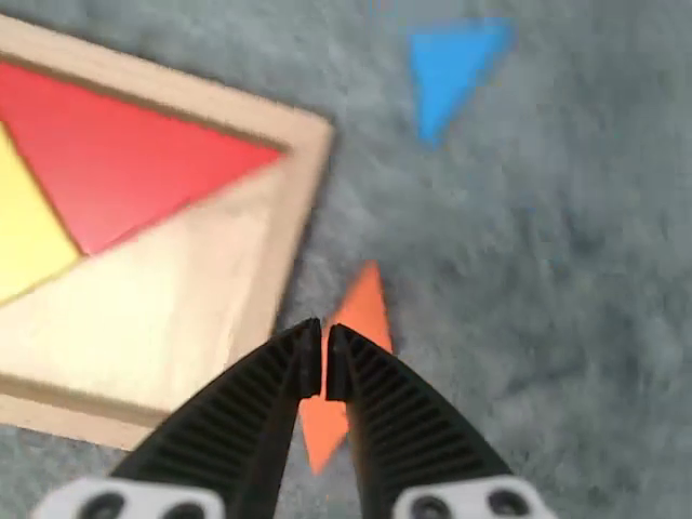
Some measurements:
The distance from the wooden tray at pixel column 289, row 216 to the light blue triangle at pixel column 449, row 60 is 7.4 cm.
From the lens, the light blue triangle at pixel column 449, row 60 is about 16.3 cm away.
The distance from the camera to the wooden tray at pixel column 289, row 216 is 16.0 cm.
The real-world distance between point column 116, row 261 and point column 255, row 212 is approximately 4.9 cm.
